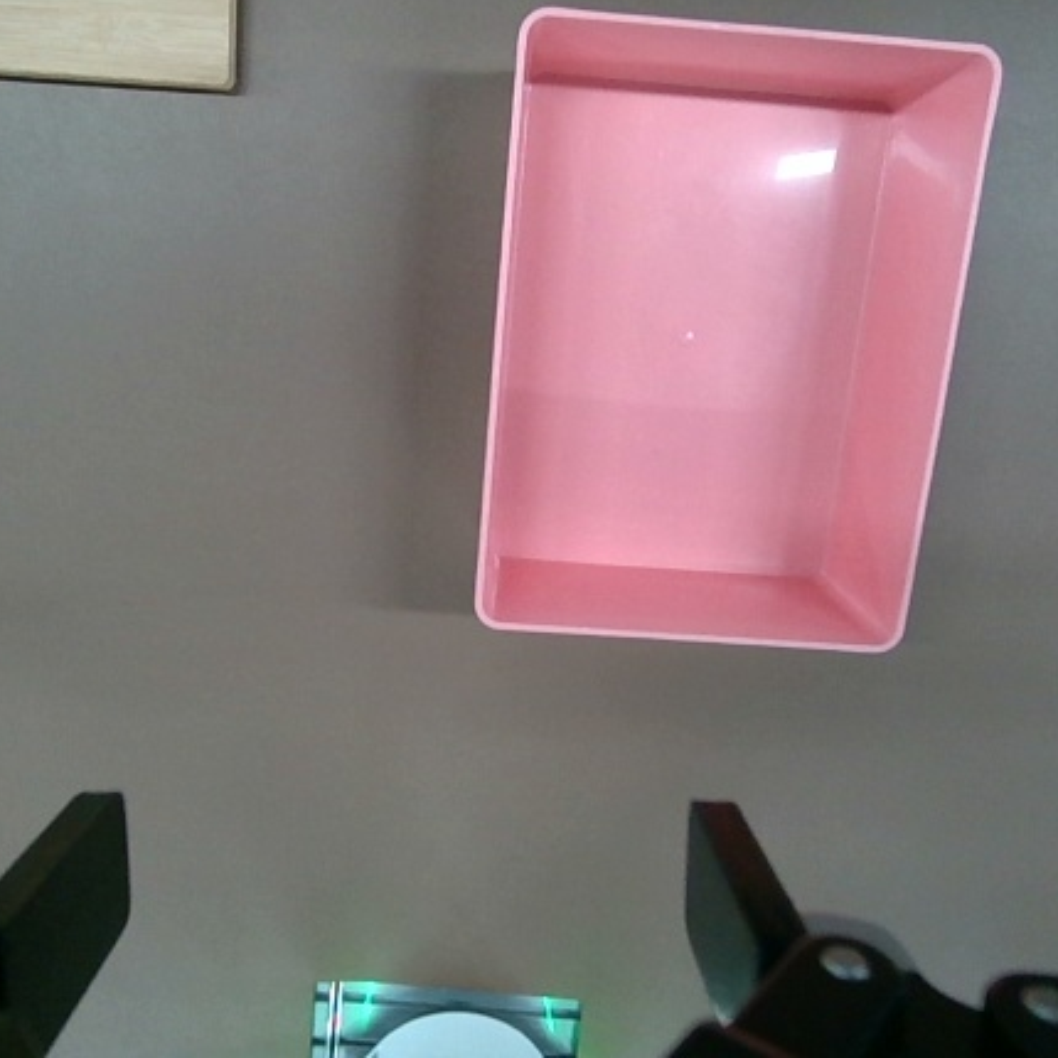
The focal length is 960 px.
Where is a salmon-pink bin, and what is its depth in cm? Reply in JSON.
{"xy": [744, 202], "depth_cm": 56.6}
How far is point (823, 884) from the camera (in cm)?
66.0
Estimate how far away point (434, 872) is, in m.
0.662
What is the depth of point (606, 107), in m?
0.553
